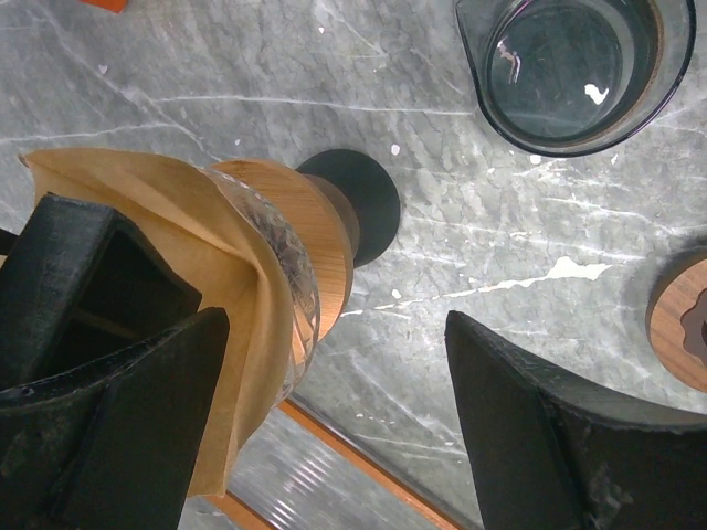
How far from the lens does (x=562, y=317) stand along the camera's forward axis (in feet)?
1.023

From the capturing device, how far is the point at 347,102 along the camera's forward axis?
0.312 meters

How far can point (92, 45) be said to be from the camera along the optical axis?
1.199 ft

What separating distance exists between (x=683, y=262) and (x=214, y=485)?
30.1 cm

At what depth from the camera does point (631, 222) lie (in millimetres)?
278

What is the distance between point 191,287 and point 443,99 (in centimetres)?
22.1

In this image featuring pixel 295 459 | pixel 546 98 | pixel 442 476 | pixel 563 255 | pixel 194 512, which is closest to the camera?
pixel 546 98

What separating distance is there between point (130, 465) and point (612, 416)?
0.090 meters

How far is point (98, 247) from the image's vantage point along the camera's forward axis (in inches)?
3.72

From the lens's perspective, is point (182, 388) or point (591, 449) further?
point (182, 388)

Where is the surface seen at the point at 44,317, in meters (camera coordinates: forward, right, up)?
(0.088, -0.063, -0.010)

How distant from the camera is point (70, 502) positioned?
0.070 metres

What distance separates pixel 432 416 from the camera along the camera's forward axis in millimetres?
374

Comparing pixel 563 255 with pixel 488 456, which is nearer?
pixel 488 456

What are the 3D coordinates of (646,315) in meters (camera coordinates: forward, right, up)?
(0.276, 0.190, -0.031)

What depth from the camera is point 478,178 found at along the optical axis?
11.81 inches

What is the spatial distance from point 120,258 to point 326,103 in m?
0.238

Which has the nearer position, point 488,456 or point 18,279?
point 18,279

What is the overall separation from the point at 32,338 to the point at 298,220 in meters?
0.119

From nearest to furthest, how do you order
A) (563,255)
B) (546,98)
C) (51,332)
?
(51,332) < (546,98) < (563,255)

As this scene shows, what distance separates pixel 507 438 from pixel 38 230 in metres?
0.116

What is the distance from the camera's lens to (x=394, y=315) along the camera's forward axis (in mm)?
354

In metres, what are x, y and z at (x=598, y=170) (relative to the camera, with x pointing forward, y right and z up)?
(0.275, 0.157, 0.062)
